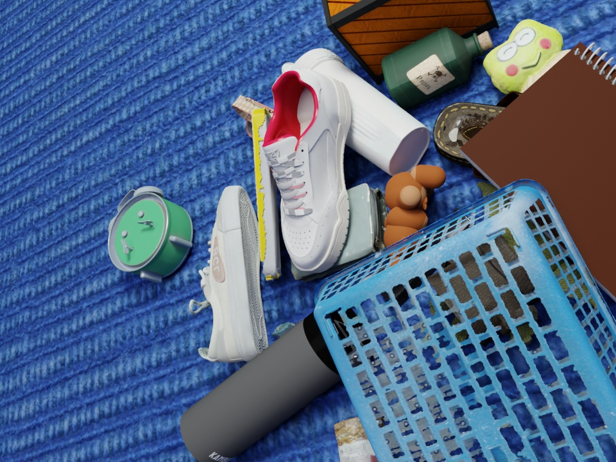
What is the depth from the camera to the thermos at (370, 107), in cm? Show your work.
Opposite edges: (288, 62), (416, 165)
Physical size across the line of sight ≈ 21.2 cm
Size in the image = √((416 − 288)² + (165 − 62)²) = 164 px
Focal length ≈ 590 px
Depth = focal length × physical size / size in the image = 590 × 21.2 / 164 = 76.3 cm
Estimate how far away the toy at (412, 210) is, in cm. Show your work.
Opposite edges: (421, 164), (387, 246)
Physical size across the line of sight ≈ 10.2 cm
Size in the image = √((421 − 387)² + (246 − 164)²) = 89 px
Depth = focal length × physical size / size in the image = 590 × 10.2 / 89 = 67.6 cm
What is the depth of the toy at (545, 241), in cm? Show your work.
Opposite edges: (509, 185), (600, 354)
Physical size across the line of sight ≈ 19.9 cm
Size in the image = √((600 − 509)² + (354 − 185)²) = 192 px
Depth = focal length × physical size / size in the image = 590 × 19.9 / 192 = 61.2 cm
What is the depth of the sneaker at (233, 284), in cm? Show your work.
Opposite edges: (224, 188), (239, 362)
Physical size across the line of sight ≈ 23.2 cm
Size in the image = √((239 − 224)² + (362 − 188)²) = 175 px
Depth = focal length × physical size / size in the image = 590 × 23.2 / 175 = 78.2 cm
